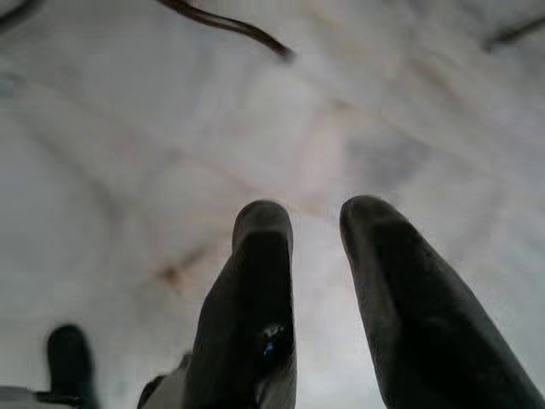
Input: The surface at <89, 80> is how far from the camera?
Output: That's 77.8 cm.
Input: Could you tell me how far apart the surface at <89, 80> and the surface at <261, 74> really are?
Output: My estimate is 39.3 cm.
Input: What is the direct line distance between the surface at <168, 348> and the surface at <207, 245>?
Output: roughly 19.1 cm
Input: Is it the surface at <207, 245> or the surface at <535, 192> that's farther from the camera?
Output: It would be the surface at <535, 192>.
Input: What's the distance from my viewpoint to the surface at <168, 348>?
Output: The surface at <168, 348> sits about 60.6 cm away.
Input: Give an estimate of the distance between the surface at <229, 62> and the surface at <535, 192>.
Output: It comes to 73.8 cm.
